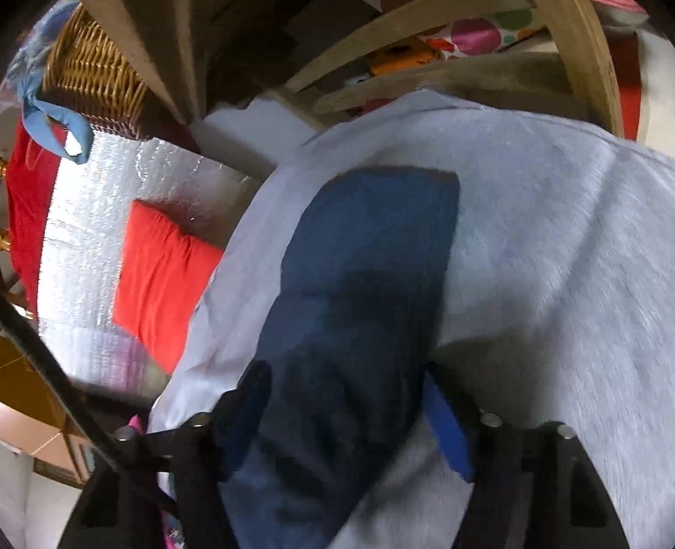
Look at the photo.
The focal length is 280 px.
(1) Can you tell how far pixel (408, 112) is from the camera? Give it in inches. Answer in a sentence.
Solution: The depth is 7.8 inches.
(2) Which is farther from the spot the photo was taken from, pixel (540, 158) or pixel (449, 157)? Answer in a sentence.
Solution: Pixel (449, 157) is more distant.
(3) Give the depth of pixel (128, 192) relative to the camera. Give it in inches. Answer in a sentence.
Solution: It's 22.7 inches away.
